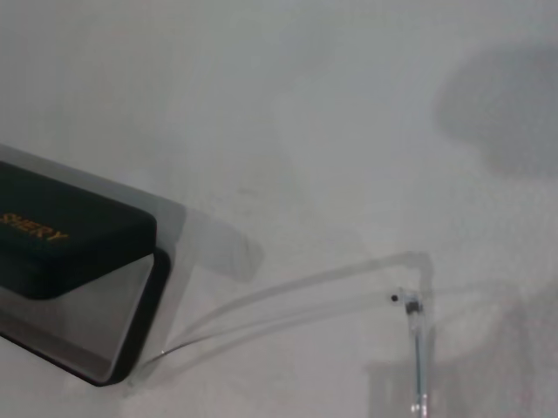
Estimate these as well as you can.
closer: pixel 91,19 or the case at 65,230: case at 65,230
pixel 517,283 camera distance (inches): 8.4
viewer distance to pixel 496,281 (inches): 8.5
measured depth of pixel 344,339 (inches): 9.0
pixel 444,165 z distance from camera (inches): 9.1
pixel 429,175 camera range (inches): 9.1
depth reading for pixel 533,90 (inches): 8.9
